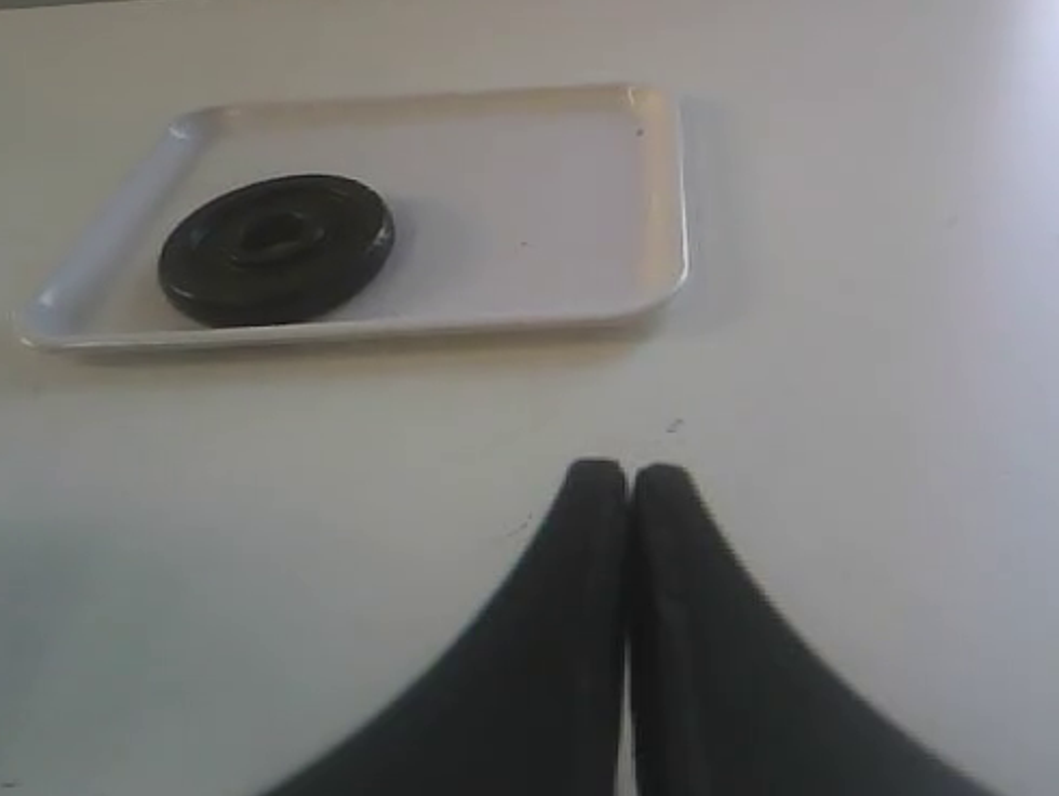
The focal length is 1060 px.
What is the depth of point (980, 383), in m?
0.353
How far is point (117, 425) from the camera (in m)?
0.375
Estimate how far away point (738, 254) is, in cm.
42.5
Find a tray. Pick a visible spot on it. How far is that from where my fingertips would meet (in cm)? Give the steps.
Where the fingertips would meet: at (624, 532), depth ≈ 12.0 cm
Tray: at (524, 197), depth ≈ 47.4 cm
Forward = object depth − fingertip depth = 47.4 − 12.0 = 35.4 cm
Right of the fingertips ≈ -4.6 cm
Down from the fingertips ≈ -5.5 cm
Total distance = √(forward² + right² + down²) = √(35.4² + (-4.6)² + (-5.5)²) = 36.1 cm
